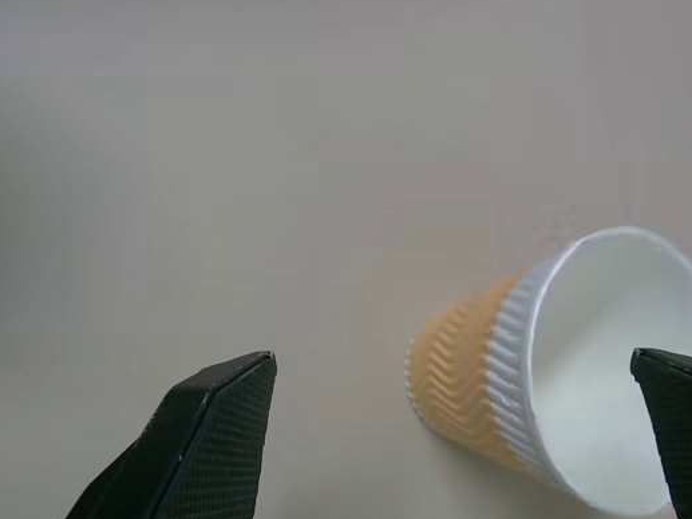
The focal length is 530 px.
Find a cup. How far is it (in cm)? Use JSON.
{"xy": [518, 372], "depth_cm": 13.6}
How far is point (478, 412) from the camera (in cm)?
15.6
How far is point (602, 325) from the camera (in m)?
0.179
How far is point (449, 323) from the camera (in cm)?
18.9
